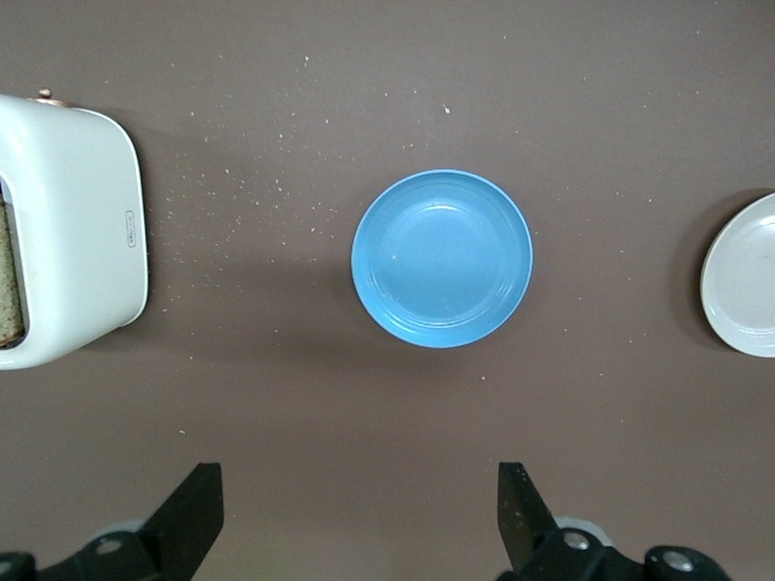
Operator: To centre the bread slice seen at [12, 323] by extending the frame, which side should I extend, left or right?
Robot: Left
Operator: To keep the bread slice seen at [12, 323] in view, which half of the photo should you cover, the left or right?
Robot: Right
